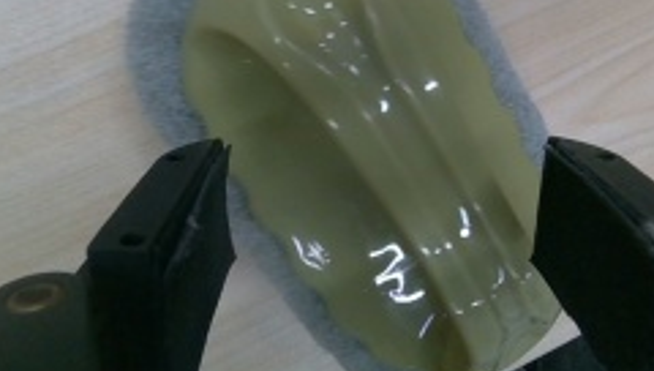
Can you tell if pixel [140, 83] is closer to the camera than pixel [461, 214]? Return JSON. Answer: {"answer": false}
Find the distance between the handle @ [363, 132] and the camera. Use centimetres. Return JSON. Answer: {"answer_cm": 9.6}
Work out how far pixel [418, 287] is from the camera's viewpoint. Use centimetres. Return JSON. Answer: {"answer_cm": 10.6}
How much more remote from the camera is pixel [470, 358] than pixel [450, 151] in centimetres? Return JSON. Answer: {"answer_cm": 2.8}
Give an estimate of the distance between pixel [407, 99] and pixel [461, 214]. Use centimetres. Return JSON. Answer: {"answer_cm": 2.2}
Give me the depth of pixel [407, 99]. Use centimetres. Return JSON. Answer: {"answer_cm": 9.6}
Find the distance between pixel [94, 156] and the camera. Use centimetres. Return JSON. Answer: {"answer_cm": 14.7}
